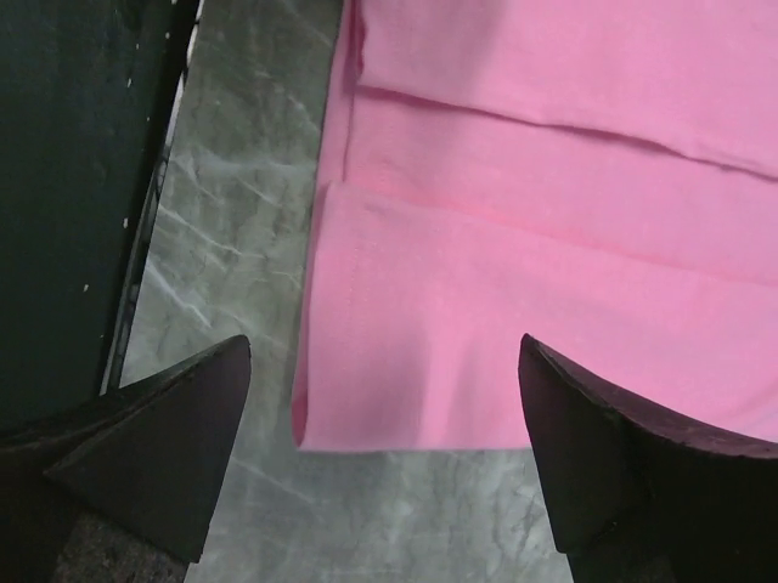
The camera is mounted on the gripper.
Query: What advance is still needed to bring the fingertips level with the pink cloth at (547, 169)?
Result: About 92 mm
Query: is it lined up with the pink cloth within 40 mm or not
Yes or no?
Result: No
